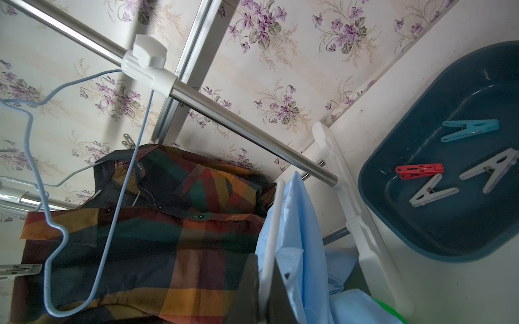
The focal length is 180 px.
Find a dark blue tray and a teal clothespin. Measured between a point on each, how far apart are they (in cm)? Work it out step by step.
Dark blue tray: pixel (456, 228), depth ≈ 23.7 cm
Teal clothespin: pixel (473, 127), depth ≈ 25.3 cm
Gap across the image ≈ 13.2 cm
Depth gap = 25.3 - 23.7 = 1.6 cm
Distance = √(gap across the image² + depth gap²) = √(13.2² + 1.6²) = 13.3 cm
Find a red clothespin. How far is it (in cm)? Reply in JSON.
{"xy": [420, 170], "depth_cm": 27.8}
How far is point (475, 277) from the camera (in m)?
0.21
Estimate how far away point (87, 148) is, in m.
0.55
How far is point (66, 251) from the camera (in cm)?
27.4
